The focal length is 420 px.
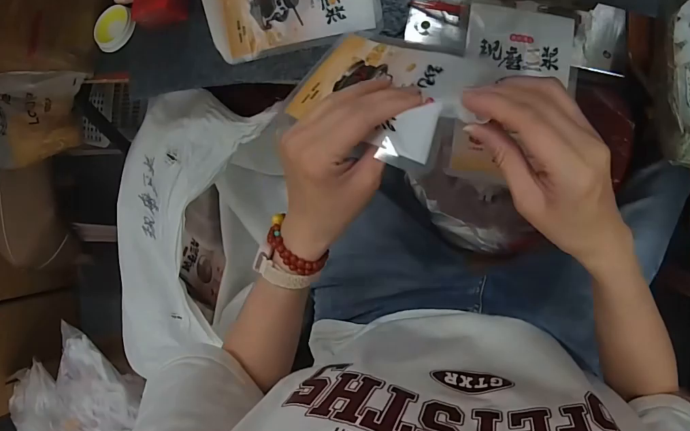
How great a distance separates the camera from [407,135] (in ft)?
0.878

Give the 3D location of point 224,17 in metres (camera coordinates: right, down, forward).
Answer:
(-0.133, -0.198, 0.385)

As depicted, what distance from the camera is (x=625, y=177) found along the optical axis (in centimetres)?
48.6

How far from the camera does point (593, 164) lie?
188 millimetres

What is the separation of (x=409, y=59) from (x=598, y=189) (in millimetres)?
177

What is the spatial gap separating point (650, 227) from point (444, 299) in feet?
0.960

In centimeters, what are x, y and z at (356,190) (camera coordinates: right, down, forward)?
(0.7, -1.6, 27.9)

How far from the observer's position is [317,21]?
1.249ft

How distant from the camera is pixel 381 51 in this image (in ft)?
1.084

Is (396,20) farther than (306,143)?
Yes

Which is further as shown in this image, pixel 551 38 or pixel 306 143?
pixel 551 38

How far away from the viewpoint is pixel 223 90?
123.6cm

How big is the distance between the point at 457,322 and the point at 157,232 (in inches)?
15.63

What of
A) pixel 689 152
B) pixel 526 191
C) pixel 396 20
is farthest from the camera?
pixel 396 20

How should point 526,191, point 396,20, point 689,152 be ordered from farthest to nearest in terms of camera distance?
point 396,20, point 689,152, point 526,191

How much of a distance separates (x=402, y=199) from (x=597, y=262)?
0.331m

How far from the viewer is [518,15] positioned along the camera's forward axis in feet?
0.976

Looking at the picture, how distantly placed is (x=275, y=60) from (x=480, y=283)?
35.2cm

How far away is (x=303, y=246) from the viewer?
0.309m

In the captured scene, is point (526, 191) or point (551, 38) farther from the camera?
point (551, 38)

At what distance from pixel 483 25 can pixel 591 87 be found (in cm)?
28.7

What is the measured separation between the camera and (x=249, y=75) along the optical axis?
1.338 feet

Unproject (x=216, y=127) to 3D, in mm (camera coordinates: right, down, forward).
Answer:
(-159, -103, 486)
